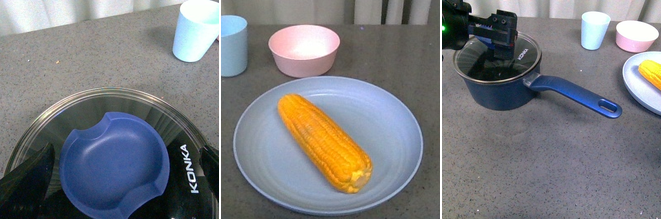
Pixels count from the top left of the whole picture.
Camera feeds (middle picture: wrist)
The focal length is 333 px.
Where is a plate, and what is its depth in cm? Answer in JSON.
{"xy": [392, 123], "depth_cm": 43.9}
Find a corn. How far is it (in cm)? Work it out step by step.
Pixel: (325, 141)
Endpoints: (307, 156), (338, 126)
Size in pixels = sqrt((338 - 307)^2 + (156 - 126)^2) = 43 px
Actual size ≈ 4.9 cm
Depth = focal length * actual size / size in pixels = 333 * 4.9 / 43 = 37.9 cm
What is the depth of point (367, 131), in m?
0.44
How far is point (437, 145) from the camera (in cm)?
42.6
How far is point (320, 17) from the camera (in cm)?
73.4
